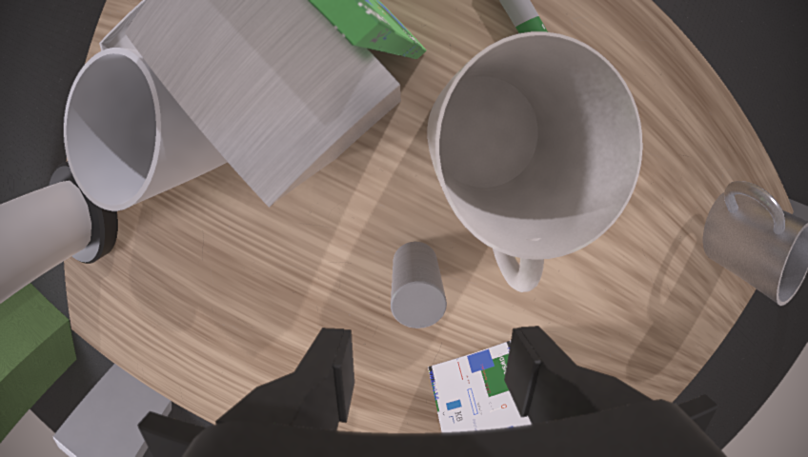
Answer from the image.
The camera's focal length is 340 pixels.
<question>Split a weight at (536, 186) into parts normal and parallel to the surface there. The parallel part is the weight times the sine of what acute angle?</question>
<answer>87 degrees.</answer>
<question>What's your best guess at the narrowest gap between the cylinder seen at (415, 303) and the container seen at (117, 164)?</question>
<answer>11.4 centimetres.</answer>
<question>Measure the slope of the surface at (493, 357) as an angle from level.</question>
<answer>64 degrees.</answer>
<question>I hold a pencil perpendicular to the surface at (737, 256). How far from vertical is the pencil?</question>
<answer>90 degrees.</answer>
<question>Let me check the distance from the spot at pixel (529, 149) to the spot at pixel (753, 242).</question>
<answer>19.7 centimetres.</answer>
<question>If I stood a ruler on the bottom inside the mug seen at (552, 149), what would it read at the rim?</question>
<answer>9.2 centimetres.</answer>
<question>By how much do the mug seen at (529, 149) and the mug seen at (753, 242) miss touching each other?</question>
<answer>15.6 centimetres.</answer>
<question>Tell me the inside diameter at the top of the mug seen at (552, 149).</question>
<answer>7.5 centimetres.</answer>
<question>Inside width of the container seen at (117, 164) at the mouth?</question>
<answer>6.4 centimetres.</answer>
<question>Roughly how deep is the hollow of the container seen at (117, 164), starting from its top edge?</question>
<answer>8.7 centimetres.</answer>
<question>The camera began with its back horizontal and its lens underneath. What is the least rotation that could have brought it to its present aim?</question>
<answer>19 degrees.</answer>
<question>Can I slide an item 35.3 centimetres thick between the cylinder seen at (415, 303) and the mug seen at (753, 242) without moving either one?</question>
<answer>No.</answer>
